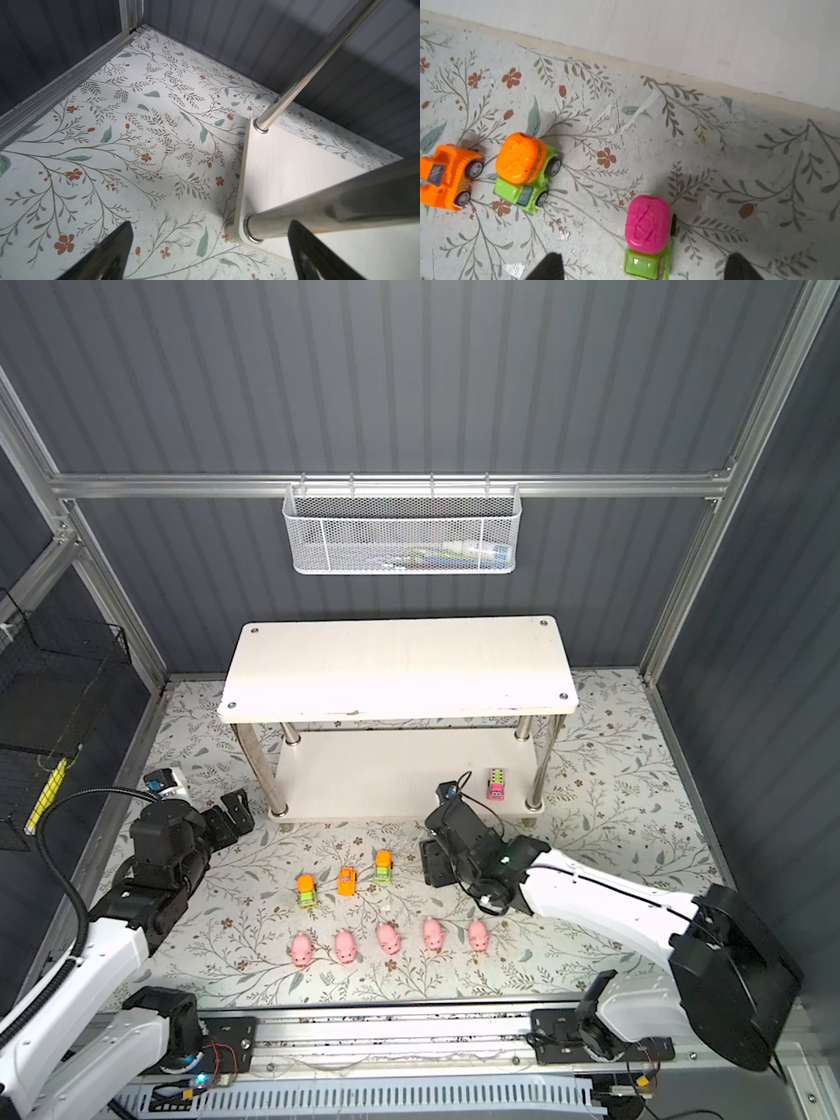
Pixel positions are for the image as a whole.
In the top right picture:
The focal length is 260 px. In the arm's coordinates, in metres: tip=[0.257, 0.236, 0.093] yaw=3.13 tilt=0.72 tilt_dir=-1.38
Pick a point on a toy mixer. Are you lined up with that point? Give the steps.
Toy mixer: pixel (647, 238)
Going straight down, the gripper lands at: (657, 240)
Offset right in the image: about -0.006 m
Offset up in the image: about 0.000 m
Image right, in the arm's axes = (cos(yaw), sin(yaw)) = (cos(3.13), sin(3.13)) = (-1.000, 0.012)
Image up, in the arm's axes = (-sin(yaw), cos(yaw)) = (-0.012, -1.000)
Move = offset right * image right + offset up * image up = -0.006 * (-1.000, 0.012) + 0.000 * (-0.012, -1.000) = (0.006, 0.000) m
New position = tip + move = (0.257, 0.236) + (0.006, 0.000) = (0.263, 0.236) m
Distance to move = sqrt(0.006^2 + 0.000^2) = 0.006 m
Lined up (within 0.02 m)? 0.006 < 0.02, so yes
